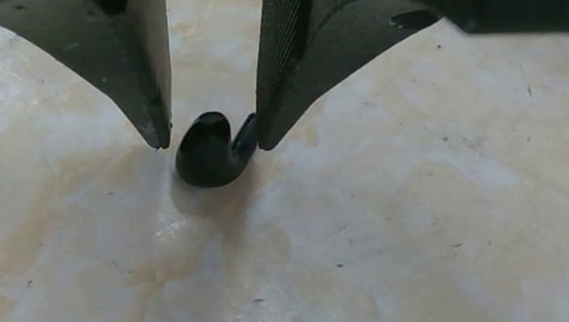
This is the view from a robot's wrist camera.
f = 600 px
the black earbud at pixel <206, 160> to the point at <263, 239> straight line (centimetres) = 2.4
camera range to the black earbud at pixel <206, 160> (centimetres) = 14.8
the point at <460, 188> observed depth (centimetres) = 17.2
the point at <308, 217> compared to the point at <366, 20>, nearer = point at <366, 20>
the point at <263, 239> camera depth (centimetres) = 14.4
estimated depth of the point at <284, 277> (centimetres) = 13.9
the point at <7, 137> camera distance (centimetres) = 14.3
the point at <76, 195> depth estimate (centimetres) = 13.8
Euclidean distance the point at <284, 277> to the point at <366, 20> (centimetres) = 7.7
